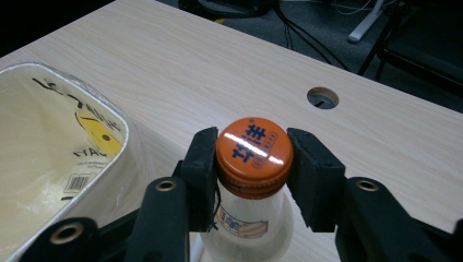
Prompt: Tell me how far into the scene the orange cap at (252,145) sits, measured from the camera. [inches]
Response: Relative to the camera, the orange cap at (252,145) sits at a depth of 3.3 inches.

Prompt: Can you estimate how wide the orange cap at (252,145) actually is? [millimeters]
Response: The real-world width of the orange cap at (252,145) is close to 26 millimeters.

